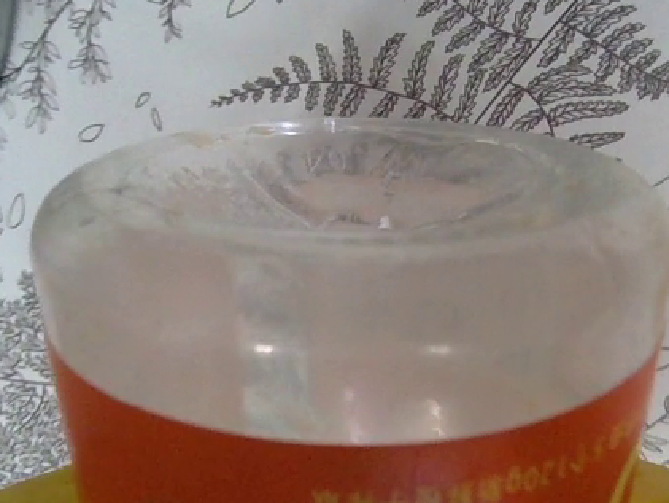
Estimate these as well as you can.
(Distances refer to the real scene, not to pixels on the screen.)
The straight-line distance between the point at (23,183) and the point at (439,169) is 0.12 metres.
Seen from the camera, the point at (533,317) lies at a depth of 0.10 metres.
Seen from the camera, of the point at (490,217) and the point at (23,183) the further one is the point at (23,183).
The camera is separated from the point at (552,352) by 0.10 metres.
